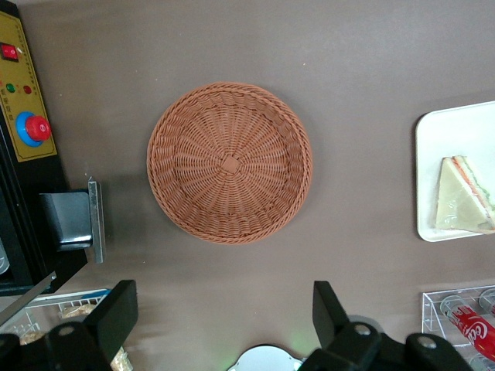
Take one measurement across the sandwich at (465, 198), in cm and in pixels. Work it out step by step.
Real size ≈ 13.8 cm
Endpoints: (464, 230), (467, 159)
Size in pixels = √((467 − 464)² + (230 − 159)²) = 71 px
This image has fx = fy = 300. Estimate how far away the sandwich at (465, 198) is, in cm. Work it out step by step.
Distance = focal length × real size / size in pixels = 300 × 13.8 / 71 = 58.3 cm
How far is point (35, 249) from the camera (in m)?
0.493
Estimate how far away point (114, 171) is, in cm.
59.4
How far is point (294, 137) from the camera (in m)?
0.522
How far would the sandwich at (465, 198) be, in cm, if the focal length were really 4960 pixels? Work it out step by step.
Distance = focal length × real size / size in pixels = 4960 × 13.8 / 71 = 964.1 cm
